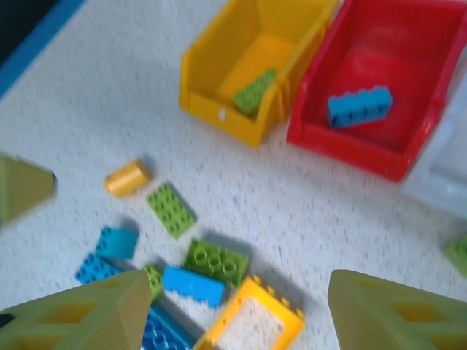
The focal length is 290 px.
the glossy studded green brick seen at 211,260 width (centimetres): 3.1
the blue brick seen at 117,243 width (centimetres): 4.0
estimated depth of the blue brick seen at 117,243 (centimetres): 31.7
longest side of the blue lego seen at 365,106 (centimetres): 6.6
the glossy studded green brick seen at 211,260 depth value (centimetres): 29.2
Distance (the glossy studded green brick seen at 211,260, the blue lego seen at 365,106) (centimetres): 22.8
